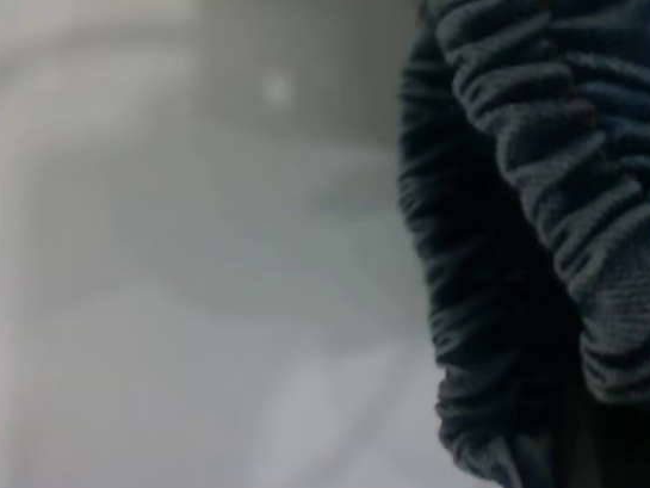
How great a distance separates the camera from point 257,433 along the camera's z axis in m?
0.289

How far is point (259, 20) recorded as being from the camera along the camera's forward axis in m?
0.259

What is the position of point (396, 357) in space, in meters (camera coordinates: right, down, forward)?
(0.028, 0.045, 0.288)

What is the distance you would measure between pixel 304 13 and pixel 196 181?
72 millimetres

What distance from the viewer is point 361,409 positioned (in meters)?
0.290

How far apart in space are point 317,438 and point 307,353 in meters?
0.036

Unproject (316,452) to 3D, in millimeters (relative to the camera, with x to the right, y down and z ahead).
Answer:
(-3, 84, 292)

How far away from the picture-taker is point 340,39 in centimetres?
26.3

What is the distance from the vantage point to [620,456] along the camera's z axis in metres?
0.092

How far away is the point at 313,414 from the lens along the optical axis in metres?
0.289

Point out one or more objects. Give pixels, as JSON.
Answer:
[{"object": "ruched band", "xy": [577, 190]}]

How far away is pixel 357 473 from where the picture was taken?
295 millimetres

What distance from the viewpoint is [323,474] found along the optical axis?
0.294 m
